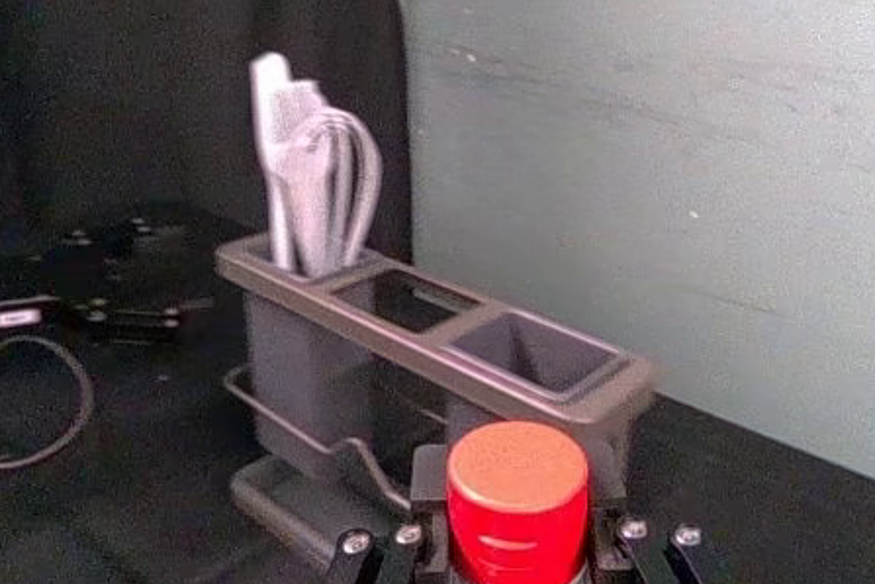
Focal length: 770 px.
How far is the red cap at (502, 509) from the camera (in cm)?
12.9
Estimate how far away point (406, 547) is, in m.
0.126
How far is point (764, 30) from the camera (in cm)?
75.3
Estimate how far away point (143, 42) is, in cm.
90.4
